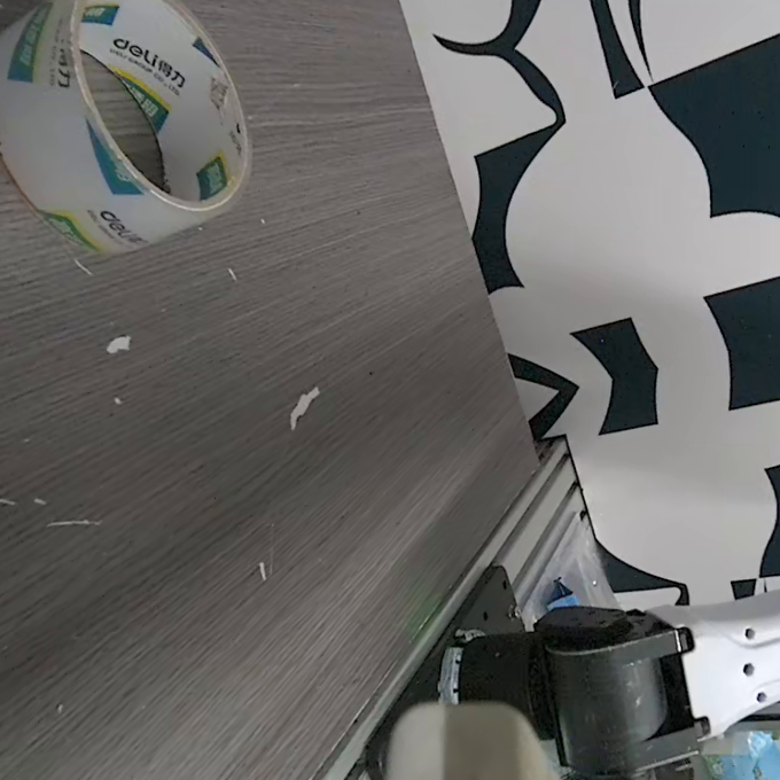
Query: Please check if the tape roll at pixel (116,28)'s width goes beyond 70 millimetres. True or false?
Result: true
